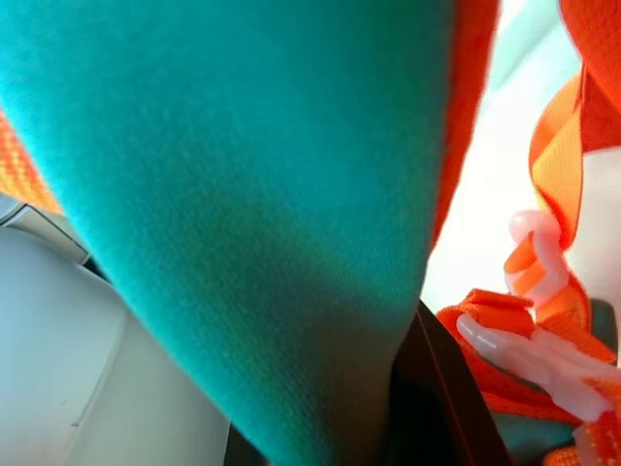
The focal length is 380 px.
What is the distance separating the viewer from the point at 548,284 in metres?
0.14

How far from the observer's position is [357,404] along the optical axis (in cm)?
5.7

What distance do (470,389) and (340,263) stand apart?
3.1 centimetres

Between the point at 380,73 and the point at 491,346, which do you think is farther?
the point at 491,346

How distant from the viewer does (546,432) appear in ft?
0.28

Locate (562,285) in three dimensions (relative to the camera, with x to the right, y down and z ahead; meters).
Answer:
(0.092, 0.019, 0.136)

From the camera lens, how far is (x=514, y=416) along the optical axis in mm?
90

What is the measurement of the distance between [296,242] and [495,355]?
2.81 inches

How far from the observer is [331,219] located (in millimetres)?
53

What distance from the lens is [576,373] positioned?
8.8 centimetres

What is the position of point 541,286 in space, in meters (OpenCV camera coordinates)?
(0.086, 0.020, 0.137)

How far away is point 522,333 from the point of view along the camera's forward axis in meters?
0.10

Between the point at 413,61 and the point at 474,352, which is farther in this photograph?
the point at 474,352

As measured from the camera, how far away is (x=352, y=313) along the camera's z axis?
5.7 cm

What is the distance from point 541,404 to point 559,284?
0.06m

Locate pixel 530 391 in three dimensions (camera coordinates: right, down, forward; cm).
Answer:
(5.4, 3.8, 9.1)

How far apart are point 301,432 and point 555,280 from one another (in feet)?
0.40

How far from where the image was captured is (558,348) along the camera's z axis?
0.10 metres

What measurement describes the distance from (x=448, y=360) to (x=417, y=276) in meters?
0.02
